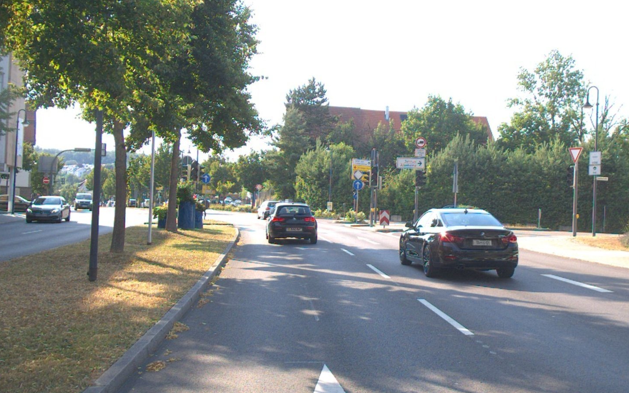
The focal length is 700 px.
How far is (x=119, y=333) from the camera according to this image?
24.2ft

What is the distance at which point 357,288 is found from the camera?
1244 centimetres

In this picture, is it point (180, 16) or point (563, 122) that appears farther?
point (563, 122)

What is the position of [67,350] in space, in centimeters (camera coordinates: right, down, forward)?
(-230, 137, 656)

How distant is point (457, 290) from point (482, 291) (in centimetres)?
43

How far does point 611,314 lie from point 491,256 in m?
3.49

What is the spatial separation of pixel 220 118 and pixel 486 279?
15.5 m

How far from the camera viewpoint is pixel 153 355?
22.7 feet

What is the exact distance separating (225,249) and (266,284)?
7218mm

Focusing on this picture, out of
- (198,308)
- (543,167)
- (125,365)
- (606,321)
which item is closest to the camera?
(125,365)

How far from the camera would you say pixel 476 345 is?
7607mm

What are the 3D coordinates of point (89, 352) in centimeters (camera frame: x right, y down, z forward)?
(-205, 136, 644)

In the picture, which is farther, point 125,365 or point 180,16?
point 180,16

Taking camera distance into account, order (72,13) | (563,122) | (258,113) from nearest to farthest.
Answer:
1. (72,13)
2. (258,113)
3. (563,122)

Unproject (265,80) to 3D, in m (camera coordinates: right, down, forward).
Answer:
(-1.15, -2.61, 16.56)

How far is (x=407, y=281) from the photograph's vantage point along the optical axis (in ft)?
44.3

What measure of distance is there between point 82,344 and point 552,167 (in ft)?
170

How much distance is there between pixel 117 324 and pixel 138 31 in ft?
11.1

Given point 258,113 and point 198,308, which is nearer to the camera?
point 198,308

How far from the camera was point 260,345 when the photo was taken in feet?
24.7

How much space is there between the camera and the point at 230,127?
89.6 feet

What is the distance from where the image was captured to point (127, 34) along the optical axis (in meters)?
8.83

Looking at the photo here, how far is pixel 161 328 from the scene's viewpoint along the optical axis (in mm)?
7782
